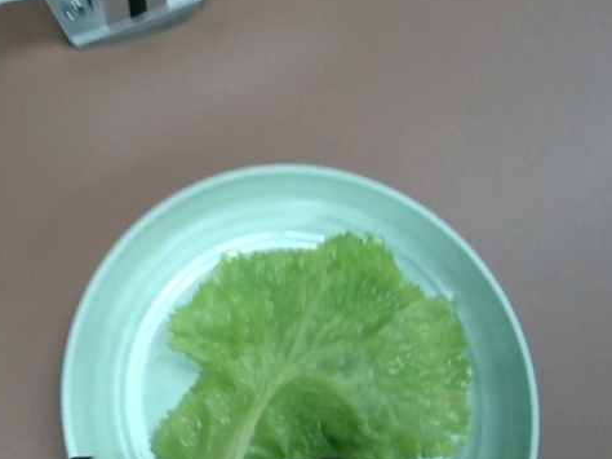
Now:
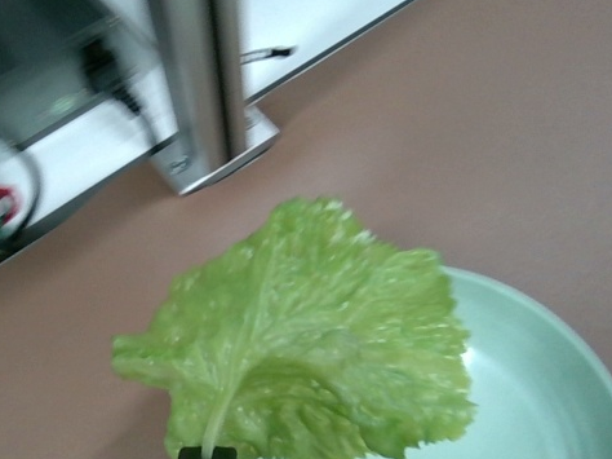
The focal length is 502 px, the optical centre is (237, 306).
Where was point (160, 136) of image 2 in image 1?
out of view
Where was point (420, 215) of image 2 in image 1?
[348, 121]
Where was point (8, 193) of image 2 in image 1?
out of view
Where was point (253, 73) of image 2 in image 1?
out of view
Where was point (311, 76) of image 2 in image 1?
out of view
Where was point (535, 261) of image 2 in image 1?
[460, 193]
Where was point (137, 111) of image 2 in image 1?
out of view
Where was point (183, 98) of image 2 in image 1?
out of view
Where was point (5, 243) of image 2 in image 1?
out of view
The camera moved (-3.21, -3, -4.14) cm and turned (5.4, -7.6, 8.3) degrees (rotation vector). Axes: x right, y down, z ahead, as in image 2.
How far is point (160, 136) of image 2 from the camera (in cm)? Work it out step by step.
Match in image 1: out of view, so can't triangulate
Depth ≈ 36.7 cm
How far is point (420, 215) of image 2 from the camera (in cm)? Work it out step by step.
Match in image 1: (348, 121)
Lens distortion: small
With the camera's turn undone = (348, 121) rotated by (-5.4, 7.6, -8.3) degrees = (390, 149)
Shift in y = 149 - 215 = -66 px
Pixels from centre = 149 - 306 = -157 px
Depth = (focal length * move down - pixels from centre * move ahead) / shift = (502 * (-3) - (-157) * (-4.14)) / (-66) = (-1506 - 649.98) / (-66) = -2155.98 / (-66) = 32.7 cm
